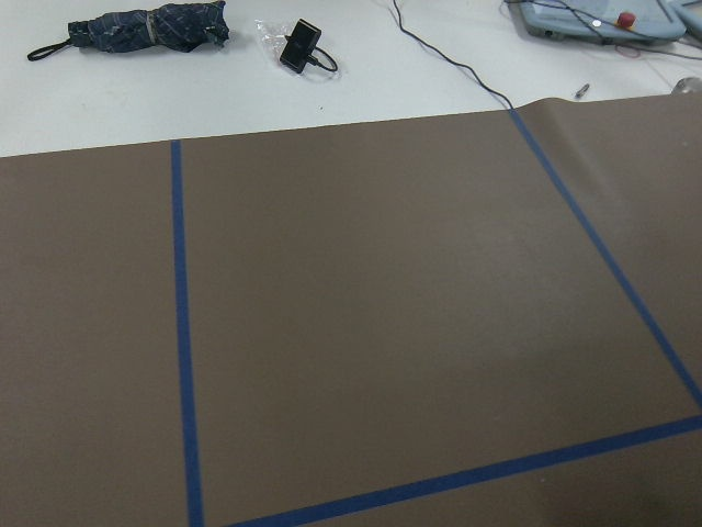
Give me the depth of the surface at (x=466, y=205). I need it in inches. 19.6in.
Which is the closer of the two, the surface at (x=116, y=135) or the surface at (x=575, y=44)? The surface at (x=116, y=135).
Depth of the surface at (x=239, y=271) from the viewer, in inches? 17.8in.
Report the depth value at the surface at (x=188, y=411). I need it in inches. 15.1in.
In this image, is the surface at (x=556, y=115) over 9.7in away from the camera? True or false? True.
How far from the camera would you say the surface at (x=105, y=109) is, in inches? 26.1in.
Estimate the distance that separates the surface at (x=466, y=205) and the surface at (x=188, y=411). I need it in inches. 12.2in.
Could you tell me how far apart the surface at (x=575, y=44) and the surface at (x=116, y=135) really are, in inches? 28.2in.
